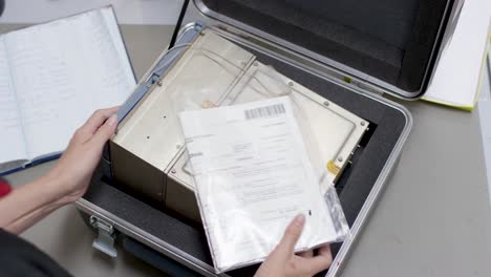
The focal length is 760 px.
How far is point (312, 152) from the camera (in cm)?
103.7
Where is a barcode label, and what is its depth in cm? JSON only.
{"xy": [264, 111], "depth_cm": 105.6}
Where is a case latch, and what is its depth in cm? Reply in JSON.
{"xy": [104, 237], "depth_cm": 110.6}
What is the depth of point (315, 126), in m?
1.063
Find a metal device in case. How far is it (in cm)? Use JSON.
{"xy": [209, 89], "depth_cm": 108.1}
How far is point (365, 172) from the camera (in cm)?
112.1
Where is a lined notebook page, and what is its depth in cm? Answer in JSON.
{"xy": [66, 76], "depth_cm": 126.9}
